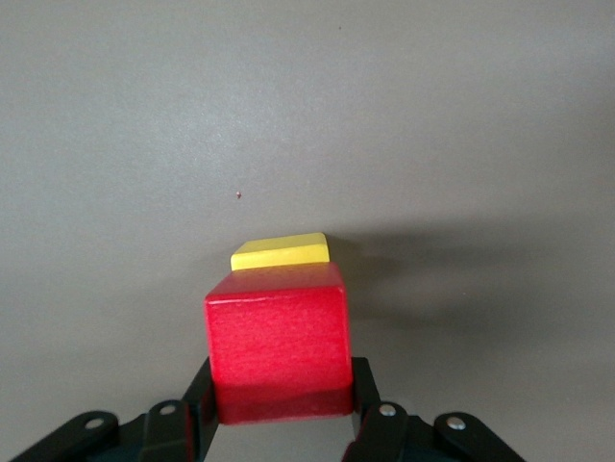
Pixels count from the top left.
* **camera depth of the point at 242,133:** 0.226 m
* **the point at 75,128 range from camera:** 0.224 m
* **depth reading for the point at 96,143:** 0.226 m
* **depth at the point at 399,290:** 0.240 m
